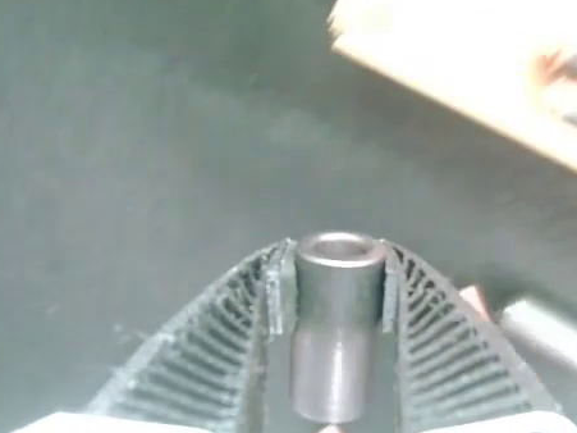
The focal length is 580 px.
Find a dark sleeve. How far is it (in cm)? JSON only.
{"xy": [329, 333], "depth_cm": 12.0}
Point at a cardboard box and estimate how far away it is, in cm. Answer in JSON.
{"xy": [480, 24], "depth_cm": 21.9}
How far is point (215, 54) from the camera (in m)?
0.241
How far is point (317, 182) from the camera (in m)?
0.238
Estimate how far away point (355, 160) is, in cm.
23.5
